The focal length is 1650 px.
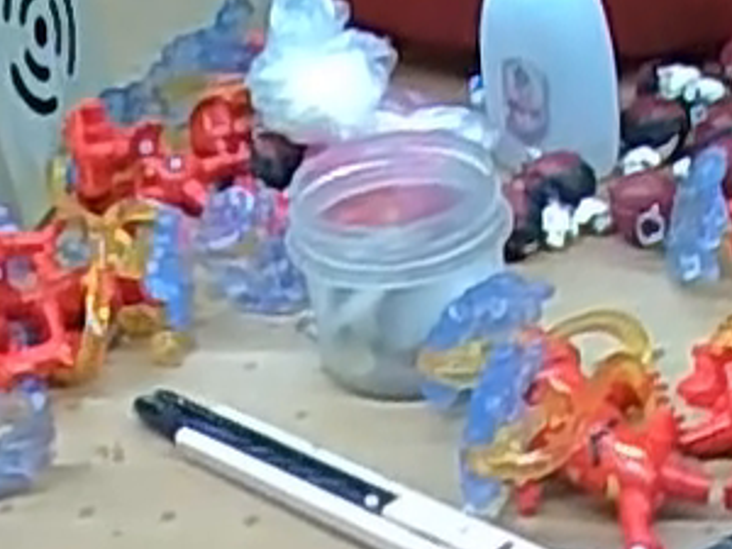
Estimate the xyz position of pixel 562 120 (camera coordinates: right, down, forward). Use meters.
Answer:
(0.058, -0.045, 0.481)

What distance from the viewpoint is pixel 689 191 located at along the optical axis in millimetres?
436

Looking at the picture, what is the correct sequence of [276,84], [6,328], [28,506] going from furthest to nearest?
[276,84]
[6,328]
[28,506]

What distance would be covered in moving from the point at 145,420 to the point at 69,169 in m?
0.103

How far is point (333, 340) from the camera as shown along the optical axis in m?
0.411

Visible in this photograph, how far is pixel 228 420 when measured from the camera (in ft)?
1.313

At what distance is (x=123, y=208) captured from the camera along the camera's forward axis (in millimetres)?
462

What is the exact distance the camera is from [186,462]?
395 millimetres

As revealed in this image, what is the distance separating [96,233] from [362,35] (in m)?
0.100

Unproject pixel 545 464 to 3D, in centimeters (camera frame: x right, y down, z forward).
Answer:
(3.8, 4.0, 34.4)

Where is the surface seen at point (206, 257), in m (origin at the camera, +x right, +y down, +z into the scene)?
(-0.043, -0.005, 0.454)

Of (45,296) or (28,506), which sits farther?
(45,296)

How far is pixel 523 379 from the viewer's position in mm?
364

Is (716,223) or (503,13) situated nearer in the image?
(716,223)

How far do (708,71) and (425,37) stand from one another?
110 millimetres

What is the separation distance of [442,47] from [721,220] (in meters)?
0.179

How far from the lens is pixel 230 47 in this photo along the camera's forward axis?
1.837ft

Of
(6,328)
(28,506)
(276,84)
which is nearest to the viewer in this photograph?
(28,506)

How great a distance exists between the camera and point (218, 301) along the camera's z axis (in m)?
0.463

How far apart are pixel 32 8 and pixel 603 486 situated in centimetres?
26.3

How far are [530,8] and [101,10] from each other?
306 mm

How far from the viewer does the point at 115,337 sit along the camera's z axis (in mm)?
449
